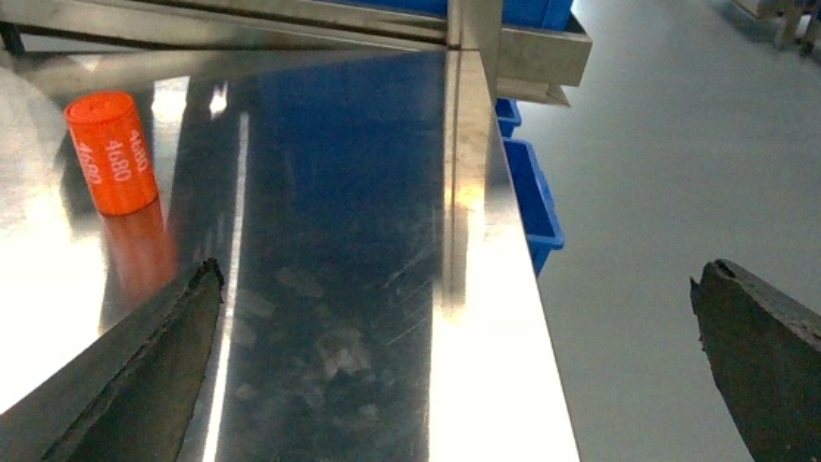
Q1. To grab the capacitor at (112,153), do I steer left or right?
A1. Left.

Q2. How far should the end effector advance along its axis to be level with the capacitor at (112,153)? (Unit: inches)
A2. 11.1 in.

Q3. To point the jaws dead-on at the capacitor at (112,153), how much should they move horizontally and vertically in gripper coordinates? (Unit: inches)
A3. Left: 8.6 in; down: 5.8 in.

